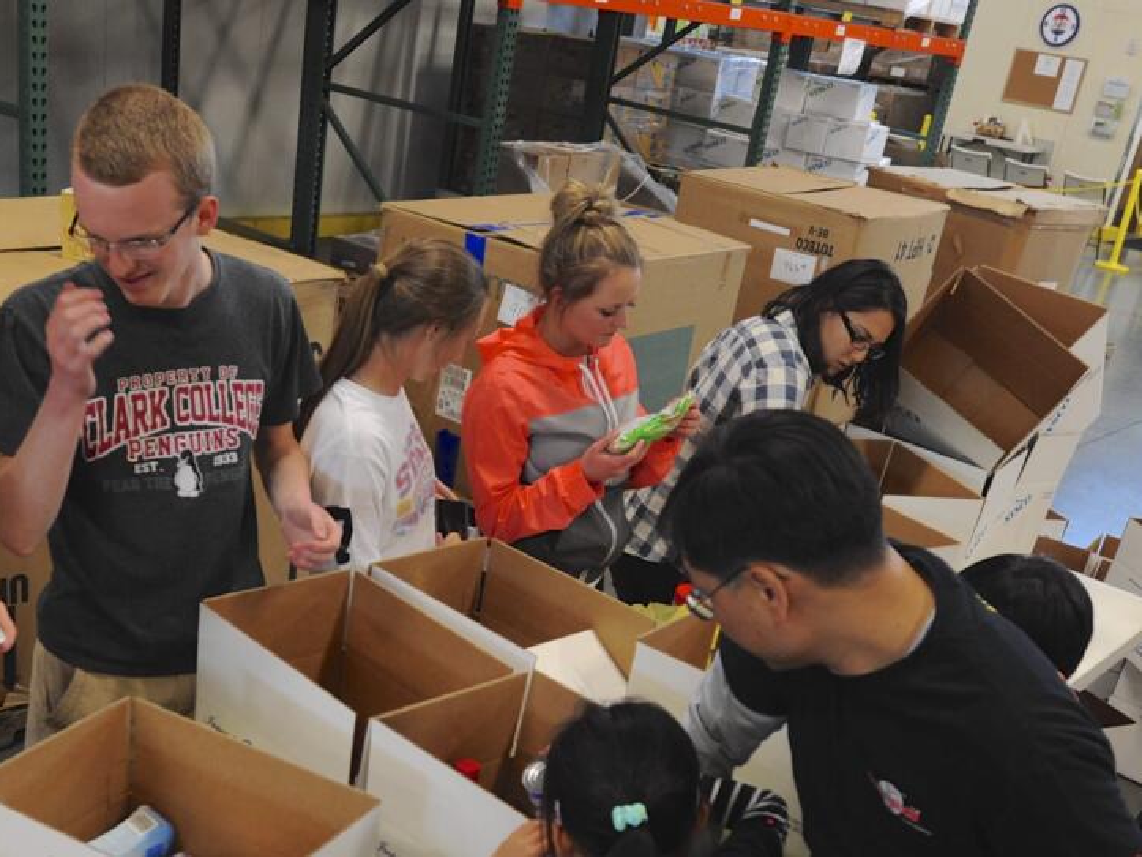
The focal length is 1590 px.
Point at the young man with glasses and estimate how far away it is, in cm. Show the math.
Position in the image: (141, 417)
Edges: (130, 695), (164, 92)
Size in the image = √((164 − 130)² + (695 − 92)²) = 604 px
Real size ≈ 79.8 cm
Distance = focal length × real size / size in the image = 1590 × 79.8 / 604 = 210.1 cm
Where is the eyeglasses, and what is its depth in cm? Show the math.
Position in the image: (130, 245)
Edges: (70, 234), (193, 215)
Size in the image = √((193 − 70)² + (234 − 215)²) = 124 px
Real size ≈ 15.3 cm
Distance = focal length × real size / size in the image = 1590 × 15.3 / 124 = 196.2 cm
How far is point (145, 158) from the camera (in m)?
1.899
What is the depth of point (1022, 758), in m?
1.566
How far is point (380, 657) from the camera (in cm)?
227.7
